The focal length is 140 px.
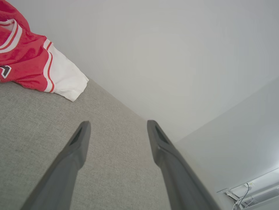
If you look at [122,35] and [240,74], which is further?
[240,74]

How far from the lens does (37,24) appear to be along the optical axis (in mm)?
431

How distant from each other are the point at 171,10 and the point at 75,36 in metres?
0.34

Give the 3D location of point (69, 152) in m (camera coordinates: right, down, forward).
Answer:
(-0.035, 0.024, 0.069)

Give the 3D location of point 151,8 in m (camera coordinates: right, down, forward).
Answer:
(0.040, -0.313, 0.459)

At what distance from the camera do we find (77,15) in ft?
1.43

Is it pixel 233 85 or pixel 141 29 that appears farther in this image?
pixel 233 85

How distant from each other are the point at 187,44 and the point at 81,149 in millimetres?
576

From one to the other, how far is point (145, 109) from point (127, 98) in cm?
11.2

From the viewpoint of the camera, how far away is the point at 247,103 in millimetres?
776

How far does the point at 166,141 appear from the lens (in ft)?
0.27

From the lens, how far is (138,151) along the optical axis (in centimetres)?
31.5

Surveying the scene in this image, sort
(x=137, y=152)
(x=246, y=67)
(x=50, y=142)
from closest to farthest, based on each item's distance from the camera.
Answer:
(x=50, y=142)
(x=137, y=152)
(x=246, y=67)

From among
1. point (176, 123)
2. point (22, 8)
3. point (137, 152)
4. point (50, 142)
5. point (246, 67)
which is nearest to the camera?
point (50, 142)

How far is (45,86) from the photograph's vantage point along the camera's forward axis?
22.4 centimetres

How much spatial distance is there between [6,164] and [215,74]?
72.2 cm

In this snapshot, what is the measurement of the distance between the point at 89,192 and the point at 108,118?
0.505 feet

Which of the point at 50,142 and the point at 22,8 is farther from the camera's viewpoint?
the point at 22,8

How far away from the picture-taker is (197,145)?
36.58 inches

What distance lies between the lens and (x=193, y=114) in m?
0.78

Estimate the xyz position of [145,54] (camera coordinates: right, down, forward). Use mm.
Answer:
(23, -193, 550)

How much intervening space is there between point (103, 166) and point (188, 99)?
1.888 ft

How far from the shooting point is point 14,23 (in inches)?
8.63
